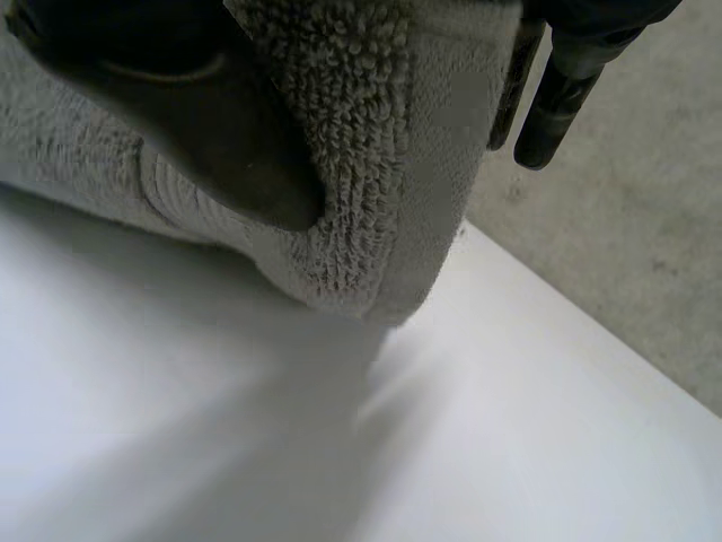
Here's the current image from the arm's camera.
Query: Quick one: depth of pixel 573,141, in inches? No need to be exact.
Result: Close to 23 inches.
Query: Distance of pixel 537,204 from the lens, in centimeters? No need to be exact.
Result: It's about 62 centimeters away.
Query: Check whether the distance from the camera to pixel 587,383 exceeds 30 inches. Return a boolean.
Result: false
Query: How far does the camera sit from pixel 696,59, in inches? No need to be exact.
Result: Roughly 20 inches from the viewpoint.
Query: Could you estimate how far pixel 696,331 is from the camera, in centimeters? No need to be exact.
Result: The camera is 55 centimeters from pixel 696,331.
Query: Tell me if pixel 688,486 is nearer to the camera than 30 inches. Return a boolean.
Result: true
